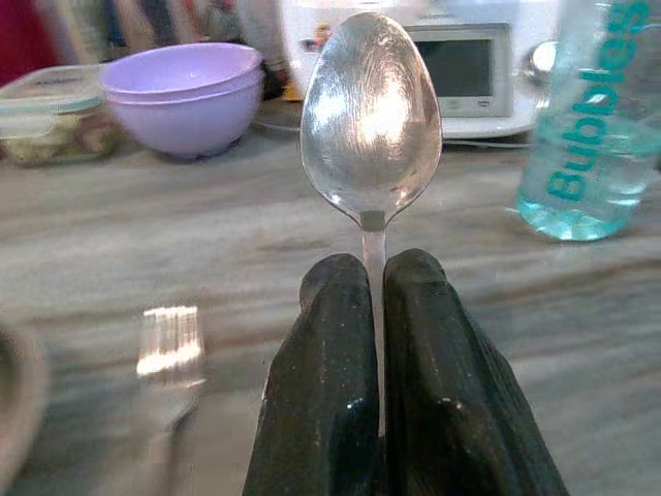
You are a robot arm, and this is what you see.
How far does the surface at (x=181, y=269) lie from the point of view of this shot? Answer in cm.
26 centimetres
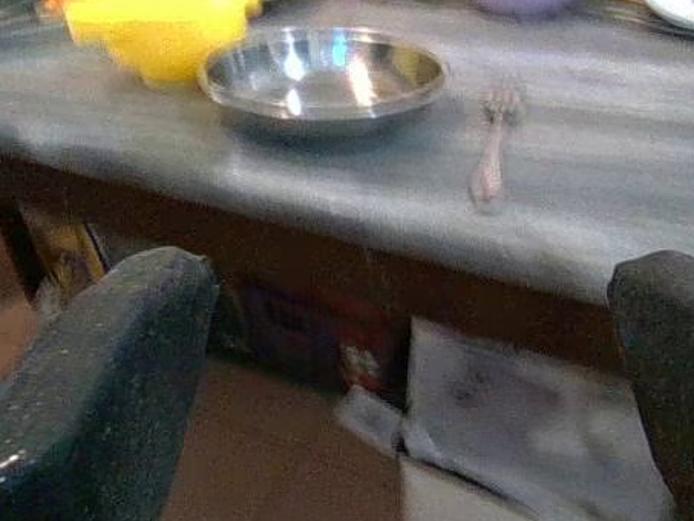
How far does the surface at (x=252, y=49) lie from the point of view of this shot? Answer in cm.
44 centimetres
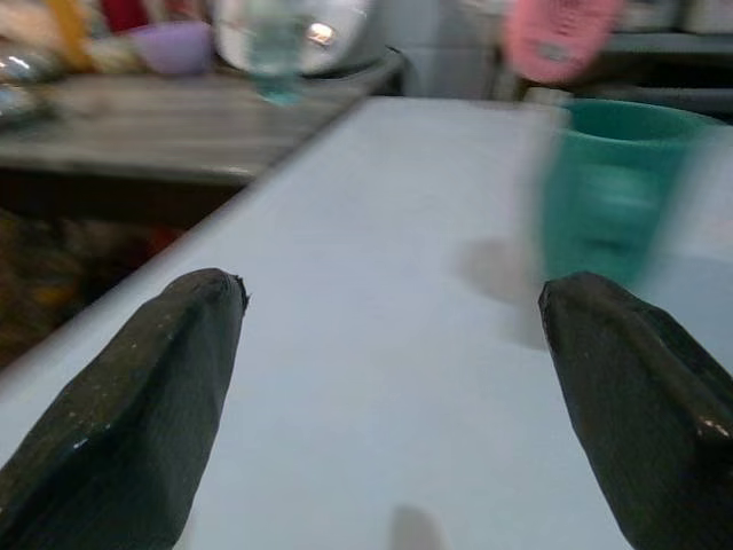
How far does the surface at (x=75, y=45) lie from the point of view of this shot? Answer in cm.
89 centimetres
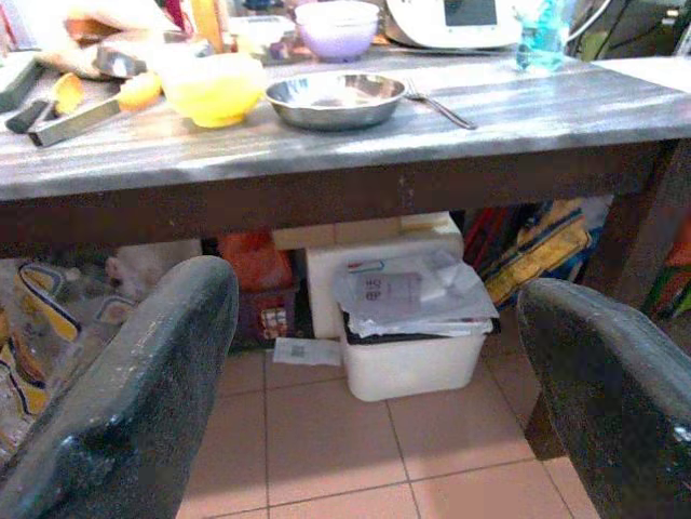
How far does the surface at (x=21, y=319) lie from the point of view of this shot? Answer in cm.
88 centimetres
